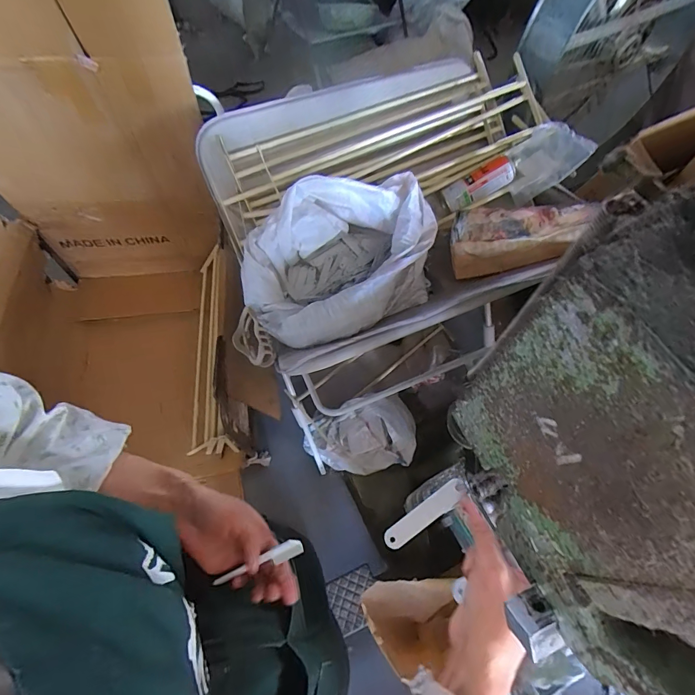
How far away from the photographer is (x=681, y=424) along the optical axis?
0.276ft

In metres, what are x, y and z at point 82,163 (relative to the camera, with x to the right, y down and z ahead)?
(-0.751, -0.523, 1.093)

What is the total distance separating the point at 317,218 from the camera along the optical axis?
67.8 centimetres

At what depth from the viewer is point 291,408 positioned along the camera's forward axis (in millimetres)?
1233

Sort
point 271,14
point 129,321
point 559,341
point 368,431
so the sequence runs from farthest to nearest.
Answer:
point 271,14
point 129,321
point 368,431
point 559,341

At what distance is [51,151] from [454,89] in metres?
1.072

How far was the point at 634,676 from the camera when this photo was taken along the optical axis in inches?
5.65

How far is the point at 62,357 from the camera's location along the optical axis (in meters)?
1.459

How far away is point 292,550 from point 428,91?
1046mm

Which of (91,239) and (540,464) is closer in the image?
(540,464)

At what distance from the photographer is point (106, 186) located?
1178mm

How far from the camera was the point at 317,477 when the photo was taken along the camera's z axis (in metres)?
1.340

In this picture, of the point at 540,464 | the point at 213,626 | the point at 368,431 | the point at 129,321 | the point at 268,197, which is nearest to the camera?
the point at 540,464

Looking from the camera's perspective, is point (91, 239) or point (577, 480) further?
point (91, 239)

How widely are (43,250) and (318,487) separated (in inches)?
48.71

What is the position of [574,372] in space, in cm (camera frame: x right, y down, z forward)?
(6.3, 0.7, 10.7)

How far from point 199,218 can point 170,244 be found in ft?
0.539

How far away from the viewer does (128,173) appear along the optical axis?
1.161 meters

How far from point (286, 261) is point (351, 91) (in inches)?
20.61

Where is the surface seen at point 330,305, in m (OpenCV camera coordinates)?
(-0.028, -0.071, 0.650)

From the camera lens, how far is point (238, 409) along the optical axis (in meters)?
1.131

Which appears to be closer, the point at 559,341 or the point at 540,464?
the point at 559,341

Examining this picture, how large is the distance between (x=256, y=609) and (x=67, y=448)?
0.791ft
